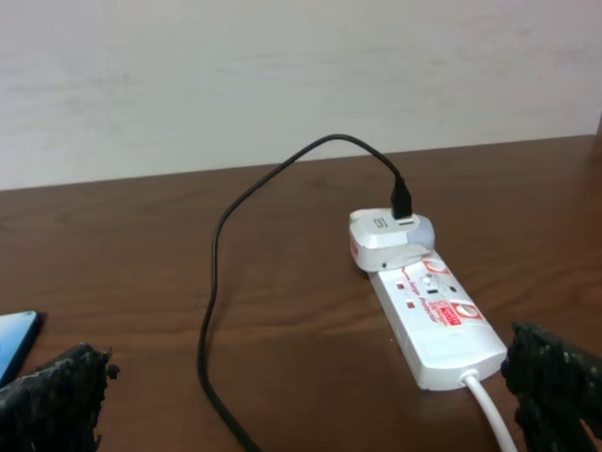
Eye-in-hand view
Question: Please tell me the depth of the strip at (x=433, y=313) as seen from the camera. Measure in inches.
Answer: 11.9

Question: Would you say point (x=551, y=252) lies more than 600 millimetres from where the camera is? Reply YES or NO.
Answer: NO

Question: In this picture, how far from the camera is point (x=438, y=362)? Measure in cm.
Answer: 26.8

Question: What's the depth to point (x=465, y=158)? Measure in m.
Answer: 0.598

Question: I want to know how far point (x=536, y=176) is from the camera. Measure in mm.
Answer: 542

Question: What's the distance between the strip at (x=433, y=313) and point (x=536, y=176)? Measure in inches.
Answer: 13.6

